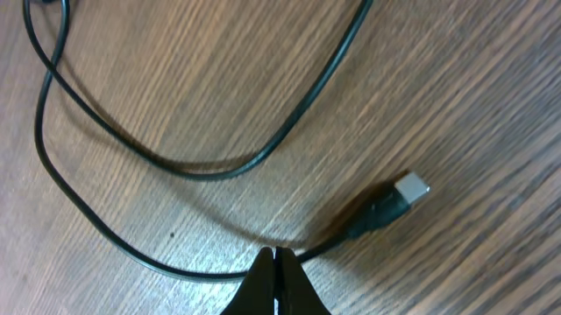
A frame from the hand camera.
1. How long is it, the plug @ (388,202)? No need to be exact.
3 cm
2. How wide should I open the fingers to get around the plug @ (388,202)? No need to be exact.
1 cm
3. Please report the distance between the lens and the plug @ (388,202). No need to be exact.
9 cm
